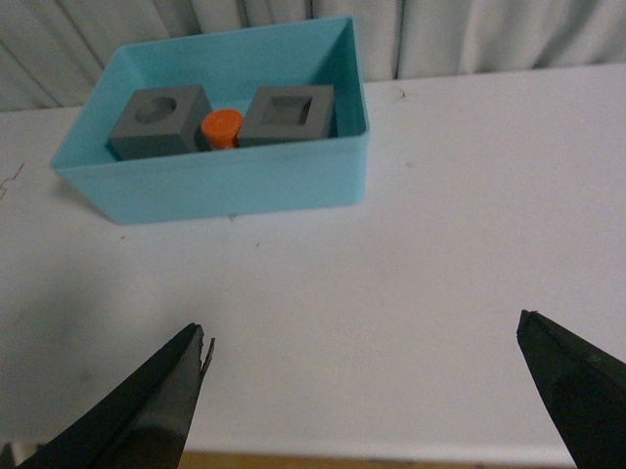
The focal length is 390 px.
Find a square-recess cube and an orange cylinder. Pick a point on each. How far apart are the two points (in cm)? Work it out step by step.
Square-recess cube: pixel (284, 114), depth ≈ 42.6 cm
Orange cylinder: pixel (220, 126), depth ≈ 41.3 cm
Offset across the image ≈ 6.9 cm
Depth offset = 42.6 − 41.3 = 1.3 cm
Straight-line distance = √(offset across the image² + depth offset²) = √(6.9² + 1.3²) = 7.0 cm
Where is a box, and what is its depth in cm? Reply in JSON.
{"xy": [233, 191], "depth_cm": 40.8}
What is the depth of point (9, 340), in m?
0.389
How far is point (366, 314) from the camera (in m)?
0.366
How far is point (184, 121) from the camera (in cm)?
42.0
